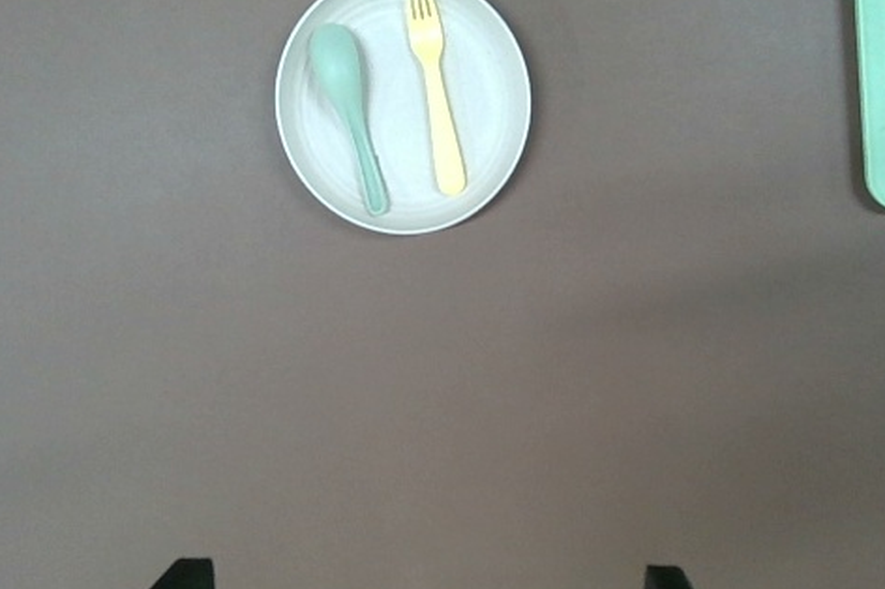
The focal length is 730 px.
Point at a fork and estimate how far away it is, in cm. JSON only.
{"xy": [435, 92], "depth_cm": 57.4}
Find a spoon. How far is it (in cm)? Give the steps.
Pixel: (351, 100)
Opposite edges: (325, 23), (377, 213)
Size in the image = sqrt((377 - 325)**2 + (213 - 23)**2) = 197 px
Real size ~ 15.0 cm
Depth = focal length * real size / size in the image = 730 * 15.0 / 197 = 55.6 cm
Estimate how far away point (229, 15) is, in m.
0.565
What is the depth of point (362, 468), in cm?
65.4
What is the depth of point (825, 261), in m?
0.614
